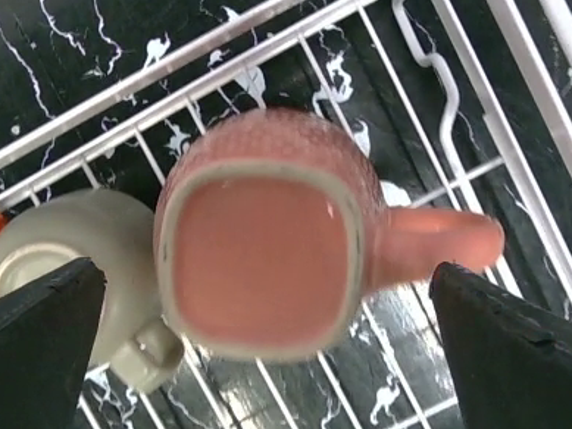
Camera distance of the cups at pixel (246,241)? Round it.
about 0.14 metres
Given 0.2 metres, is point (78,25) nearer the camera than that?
no
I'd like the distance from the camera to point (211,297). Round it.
about 0.14 metres
